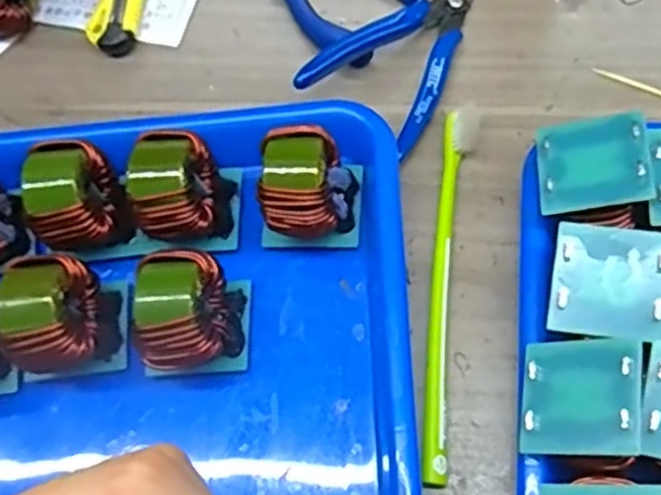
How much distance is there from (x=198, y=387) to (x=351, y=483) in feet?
0.278

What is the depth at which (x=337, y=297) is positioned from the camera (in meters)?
0.341

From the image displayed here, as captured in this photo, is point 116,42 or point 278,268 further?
point 116,42

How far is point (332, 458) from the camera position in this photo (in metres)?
0.309

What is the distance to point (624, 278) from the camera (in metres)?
0.269

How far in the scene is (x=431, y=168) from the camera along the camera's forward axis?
367 mm

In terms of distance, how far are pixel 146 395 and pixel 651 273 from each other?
0.753 feet

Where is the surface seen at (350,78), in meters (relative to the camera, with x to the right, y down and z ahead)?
(0.013, -0.090, 0.404)

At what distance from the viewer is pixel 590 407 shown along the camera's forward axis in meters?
0.251

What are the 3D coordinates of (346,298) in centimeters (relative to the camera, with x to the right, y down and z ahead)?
(0.9, 2.5, 34.0)

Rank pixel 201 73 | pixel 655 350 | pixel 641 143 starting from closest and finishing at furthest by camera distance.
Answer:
1. pixel 655 350
2. pixel 641 143
3. pixel 201 73

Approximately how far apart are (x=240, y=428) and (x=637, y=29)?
298 millimetres

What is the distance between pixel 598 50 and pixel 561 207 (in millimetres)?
136

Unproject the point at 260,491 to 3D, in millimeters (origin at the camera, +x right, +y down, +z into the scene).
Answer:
(-30, 107, 307)

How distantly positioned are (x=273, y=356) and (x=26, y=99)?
217 millimetres

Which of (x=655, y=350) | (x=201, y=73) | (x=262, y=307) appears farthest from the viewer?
(x=201, y=73)

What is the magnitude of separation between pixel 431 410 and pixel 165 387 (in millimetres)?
123

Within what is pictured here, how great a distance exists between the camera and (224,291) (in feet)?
1.103

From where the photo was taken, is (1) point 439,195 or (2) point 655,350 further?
(1) point 439,195

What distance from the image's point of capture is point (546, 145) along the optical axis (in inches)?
12.19

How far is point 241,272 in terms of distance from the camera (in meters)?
0.353

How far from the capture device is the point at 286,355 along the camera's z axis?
334 mm

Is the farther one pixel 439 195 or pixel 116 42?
pixel 116 42
